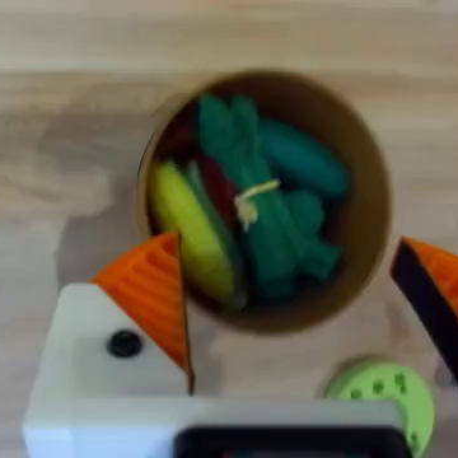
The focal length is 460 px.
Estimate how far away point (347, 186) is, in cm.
27.1
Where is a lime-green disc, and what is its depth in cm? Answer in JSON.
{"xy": [375, 381], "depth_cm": 34.3}
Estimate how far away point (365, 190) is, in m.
0.26
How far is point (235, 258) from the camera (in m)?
0.25
